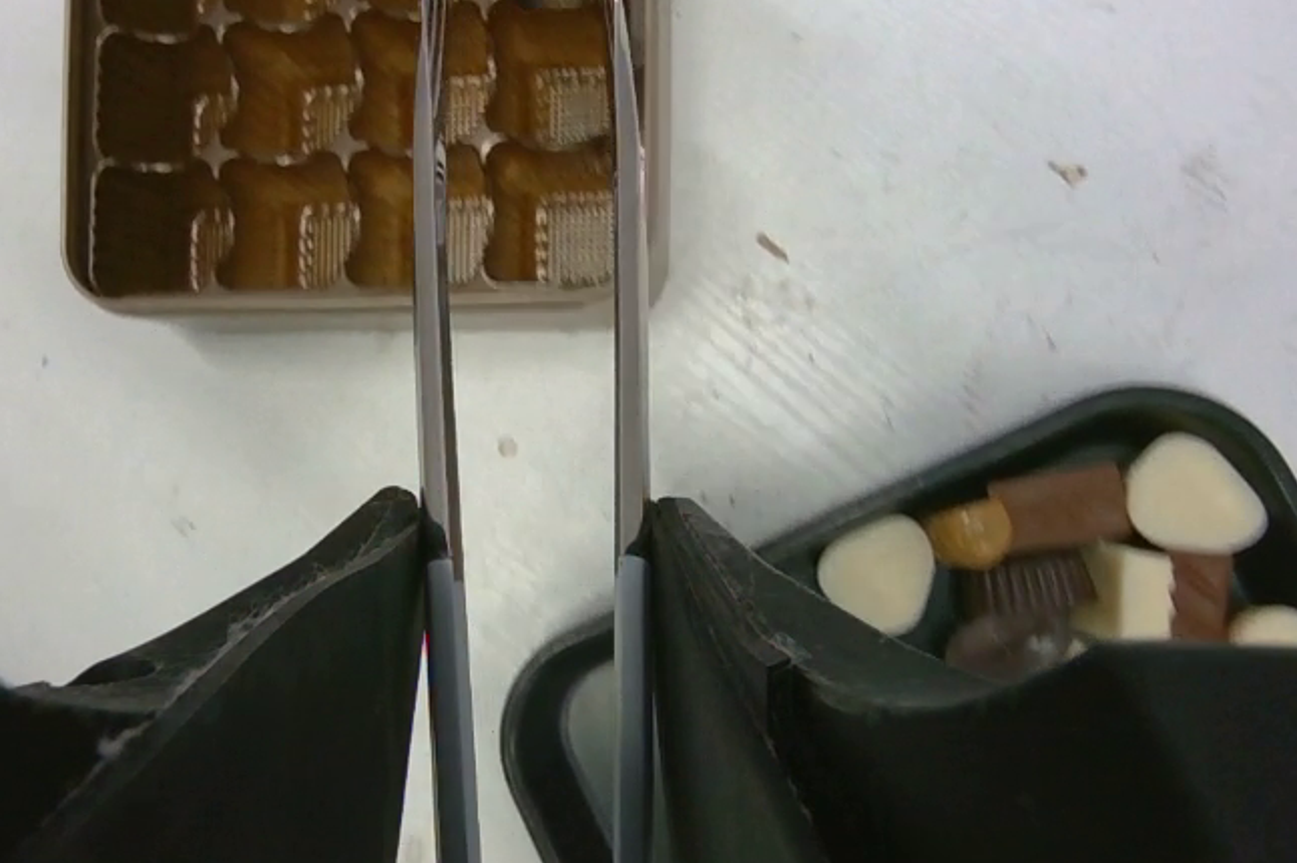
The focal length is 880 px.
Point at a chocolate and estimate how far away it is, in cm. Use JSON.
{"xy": [1063, 504], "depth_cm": 24.7}
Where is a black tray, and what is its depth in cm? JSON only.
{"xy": [1293, 570], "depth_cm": 23.9}
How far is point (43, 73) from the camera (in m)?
0.337
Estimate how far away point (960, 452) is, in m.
0.271
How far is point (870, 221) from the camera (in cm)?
27.7
